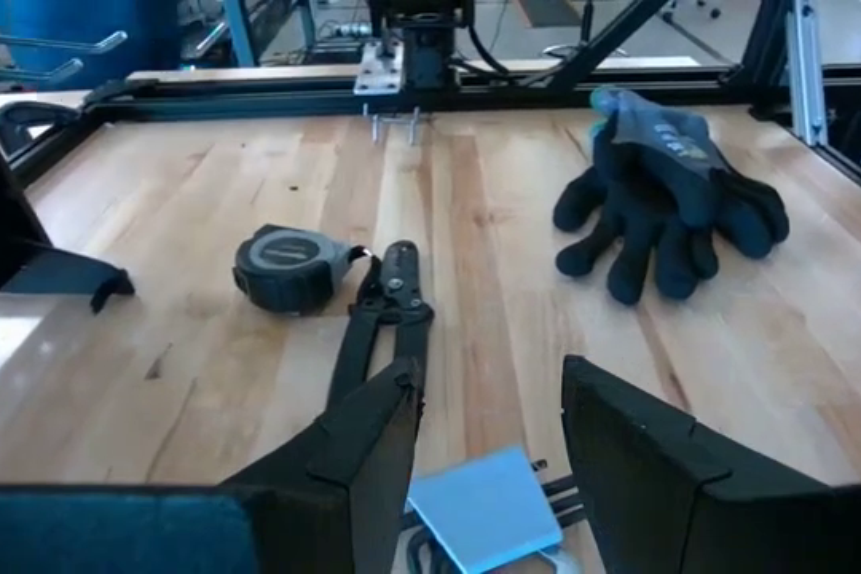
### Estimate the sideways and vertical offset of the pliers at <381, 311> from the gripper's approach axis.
Left 5.0 centimetres and down 6.2 centimetres

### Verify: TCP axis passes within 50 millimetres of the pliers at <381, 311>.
No

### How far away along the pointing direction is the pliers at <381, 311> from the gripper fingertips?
19.0 centimetres

